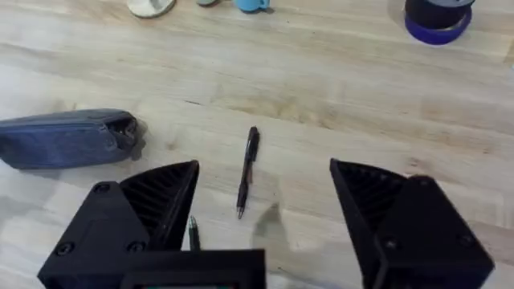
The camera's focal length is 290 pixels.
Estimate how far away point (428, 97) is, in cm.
46.3
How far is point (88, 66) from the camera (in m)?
0.553
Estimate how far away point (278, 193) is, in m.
0.436
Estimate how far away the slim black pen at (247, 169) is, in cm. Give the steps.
Actual span ≈ 14.3 cm
Opposite edges: (239, 218), (255, 127)
Apparent span = sqrt((255 - 239)^2 + (218 - 127)^2) = 92 px
Distance = focal length * actual span / apparent span = 290 * 14.3 / 92 = 45.1 cm
